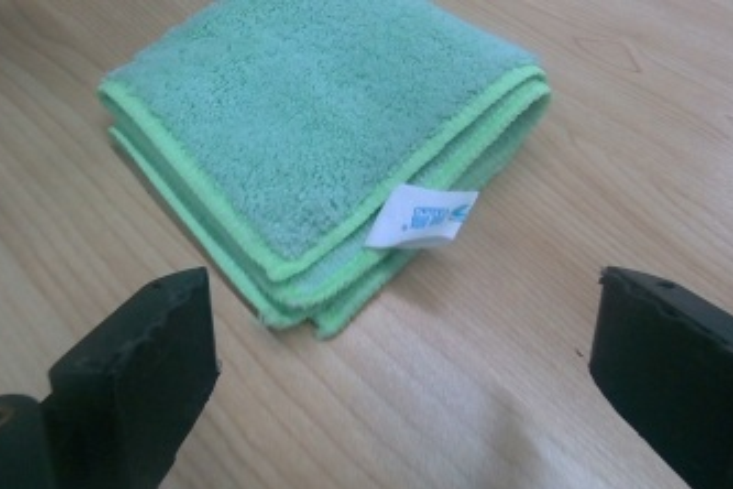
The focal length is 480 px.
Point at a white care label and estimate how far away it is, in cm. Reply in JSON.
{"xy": [423, 214], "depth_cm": 13.9}
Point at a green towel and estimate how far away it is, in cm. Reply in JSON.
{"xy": [300, 104], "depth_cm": 16.3}
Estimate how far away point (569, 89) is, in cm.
19.6
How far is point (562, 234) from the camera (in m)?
0.163
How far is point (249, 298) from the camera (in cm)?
14.8
